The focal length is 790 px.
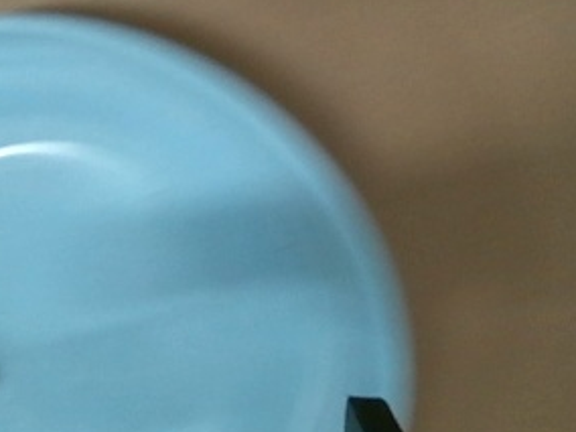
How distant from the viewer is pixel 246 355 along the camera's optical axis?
23.7 cm

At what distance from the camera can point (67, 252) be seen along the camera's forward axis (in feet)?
0.75

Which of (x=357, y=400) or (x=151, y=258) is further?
(x=151, y=258)

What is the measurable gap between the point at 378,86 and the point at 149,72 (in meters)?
0.06

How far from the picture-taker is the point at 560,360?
241 mm

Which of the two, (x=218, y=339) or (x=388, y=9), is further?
(x=218, y=339)

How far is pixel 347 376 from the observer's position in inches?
8.89

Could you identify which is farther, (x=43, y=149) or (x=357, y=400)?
(x=43, y=149)

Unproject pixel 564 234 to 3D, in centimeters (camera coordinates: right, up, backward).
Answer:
(7.4, -0.4, -22.9)

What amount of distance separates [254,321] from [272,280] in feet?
0.05

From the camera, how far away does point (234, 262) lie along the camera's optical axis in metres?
0.23

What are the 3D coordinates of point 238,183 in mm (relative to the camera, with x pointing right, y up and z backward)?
(-14, 9, -217)

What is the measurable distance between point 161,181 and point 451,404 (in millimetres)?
108

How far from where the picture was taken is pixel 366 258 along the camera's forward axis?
20.4 centimetres

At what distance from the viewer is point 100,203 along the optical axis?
22.3 centimetres

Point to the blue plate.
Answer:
[268,177]

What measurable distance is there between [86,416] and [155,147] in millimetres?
92

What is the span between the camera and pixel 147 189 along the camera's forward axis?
0.22 m
